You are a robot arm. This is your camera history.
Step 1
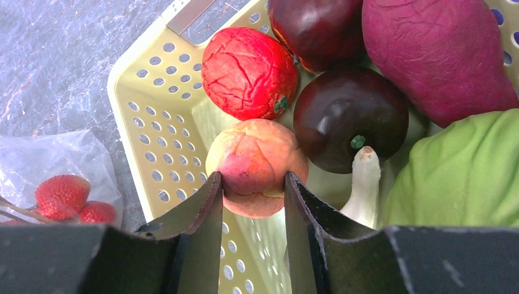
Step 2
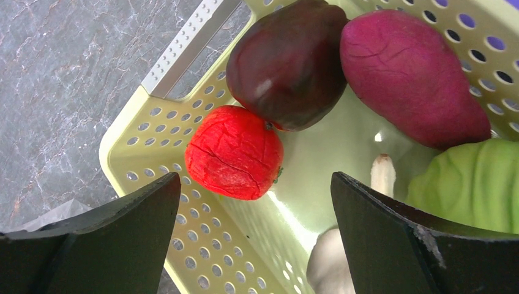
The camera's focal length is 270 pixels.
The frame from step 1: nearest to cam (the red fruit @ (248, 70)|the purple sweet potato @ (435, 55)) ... The purple sweet potato.
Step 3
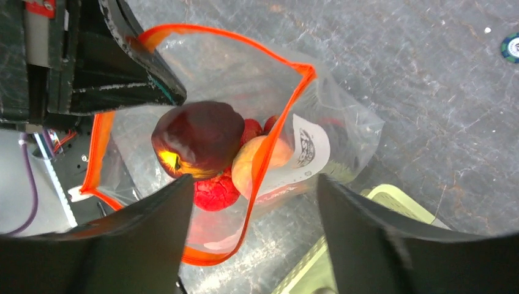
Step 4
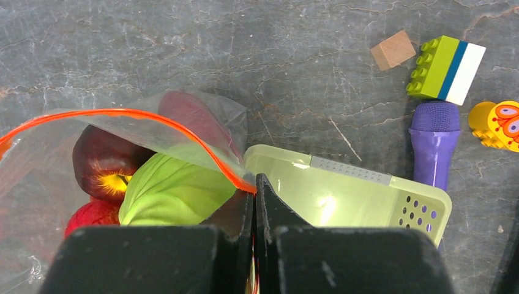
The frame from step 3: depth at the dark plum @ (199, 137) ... 218 mm.
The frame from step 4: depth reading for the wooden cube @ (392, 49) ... 286 mm.
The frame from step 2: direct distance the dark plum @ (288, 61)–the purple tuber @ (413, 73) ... 60 mm.
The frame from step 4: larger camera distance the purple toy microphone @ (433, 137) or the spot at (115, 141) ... The purple toy microphone @ (433, 137).
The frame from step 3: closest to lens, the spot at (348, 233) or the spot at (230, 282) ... The spot at (348, 233).
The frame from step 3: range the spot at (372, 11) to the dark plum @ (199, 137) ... 326 mm.
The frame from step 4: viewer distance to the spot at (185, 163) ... 172 mm.
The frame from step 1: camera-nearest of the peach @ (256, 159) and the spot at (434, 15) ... The spot at (434, 15).
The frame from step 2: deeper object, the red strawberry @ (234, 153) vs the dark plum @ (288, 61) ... The red strawberry.
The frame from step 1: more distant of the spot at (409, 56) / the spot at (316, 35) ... The spot at (316, 35).
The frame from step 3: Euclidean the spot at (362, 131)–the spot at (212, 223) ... 251 mm.
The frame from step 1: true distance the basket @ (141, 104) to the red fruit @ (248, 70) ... 90 mm.
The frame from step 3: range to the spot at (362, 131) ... 368 mm.
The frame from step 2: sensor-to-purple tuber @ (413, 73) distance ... 120 mm.
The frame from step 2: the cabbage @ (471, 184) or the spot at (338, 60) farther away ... The spot at (338, 60).
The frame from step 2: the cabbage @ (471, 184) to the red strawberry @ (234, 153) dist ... 121 mm.
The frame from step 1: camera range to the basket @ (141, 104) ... 199 mm.
